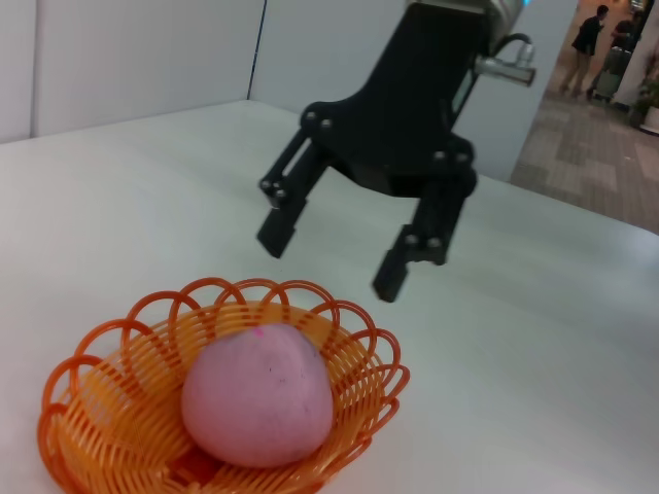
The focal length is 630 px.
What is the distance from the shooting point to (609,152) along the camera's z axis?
3.95 metres

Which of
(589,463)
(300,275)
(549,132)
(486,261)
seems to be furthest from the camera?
(549,132)

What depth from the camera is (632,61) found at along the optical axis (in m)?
4.64

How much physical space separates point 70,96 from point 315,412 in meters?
0.45

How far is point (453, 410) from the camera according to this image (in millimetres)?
343

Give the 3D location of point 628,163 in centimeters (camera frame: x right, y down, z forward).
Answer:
(183.5, -52.2, 380.1)

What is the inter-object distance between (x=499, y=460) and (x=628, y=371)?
166 mm

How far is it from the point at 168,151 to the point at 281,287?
0.34 m

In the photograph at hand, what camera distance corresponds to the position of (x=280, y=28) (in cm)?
84.8

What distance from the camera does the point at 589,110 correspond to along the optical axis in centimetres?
506.5

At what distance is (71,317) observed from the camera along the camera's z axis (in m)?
0.34

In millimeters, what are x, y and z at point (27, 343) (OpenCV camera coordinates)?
(-145, 46, 312)

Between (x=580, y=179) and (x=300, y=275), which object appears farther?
(x=580, y=179)

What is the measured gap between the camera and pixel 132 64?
645 mm

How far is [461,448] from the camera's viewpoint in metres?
0.32

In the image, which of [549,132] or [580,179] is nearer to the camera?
[580,179]

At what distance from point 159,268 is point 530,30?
573 mm

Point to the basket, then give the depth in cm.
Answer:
(93,412), 25.6 cm
